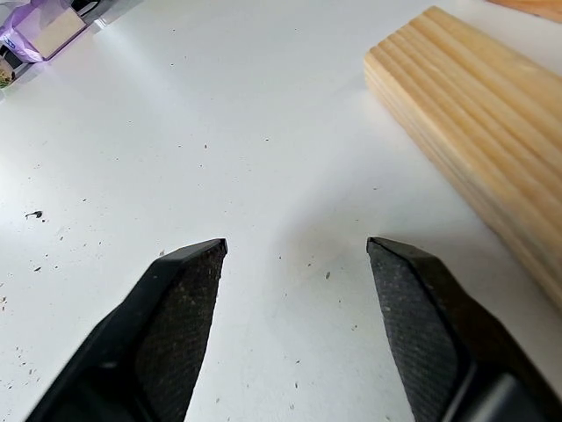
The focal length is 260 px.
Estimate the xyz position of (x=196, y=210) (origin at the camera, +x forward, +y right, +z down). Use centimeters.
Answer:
(13.4, -4.7, -0.9)

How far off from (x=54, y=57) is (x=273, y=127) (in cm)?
49.2

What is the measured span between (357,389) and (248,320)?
0.043m

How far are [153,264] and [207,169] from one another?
0.086 metres

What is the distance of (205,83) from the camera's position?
19.3 cm

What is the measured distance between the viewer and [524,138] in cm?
8.3

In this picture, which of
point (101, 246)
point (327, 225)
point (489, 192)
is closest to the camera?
point (489, 192)

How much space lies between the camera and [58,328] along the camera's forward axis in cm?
12.4

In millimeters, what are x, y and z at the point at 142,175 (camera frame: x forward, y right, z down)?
(163, -89, -32)

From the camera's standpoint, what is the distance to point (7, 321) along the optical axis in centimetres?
13.8

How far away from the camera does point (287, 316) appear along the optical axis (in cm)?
9.5

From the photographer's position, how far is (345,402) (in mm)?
77

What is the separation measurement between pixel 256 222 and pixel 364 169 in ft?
0.172

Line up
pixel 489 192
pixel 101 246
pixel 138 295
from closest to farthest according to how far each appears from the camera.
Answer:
pixel 138 295
pixel 489 192
pixel 101 246

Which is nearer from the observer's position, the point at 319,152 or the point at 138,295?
the point at 138,295

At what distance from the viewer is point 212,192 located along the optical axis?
13.6 centimetres

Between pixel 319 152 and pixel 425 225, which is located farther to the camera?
pixel 319 152

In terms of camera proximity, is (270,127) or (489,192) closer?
(489,192)

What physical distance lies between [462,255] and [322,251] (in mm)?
46

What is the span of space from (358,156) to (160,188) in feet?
0.359

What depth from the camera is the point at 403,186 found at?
0.345ft

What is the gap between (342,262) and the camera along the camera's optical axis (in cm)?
9.8

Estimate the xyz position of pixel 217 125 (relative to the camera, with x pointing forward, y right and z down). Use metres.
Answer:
(0.163, -0.044, -0.063)
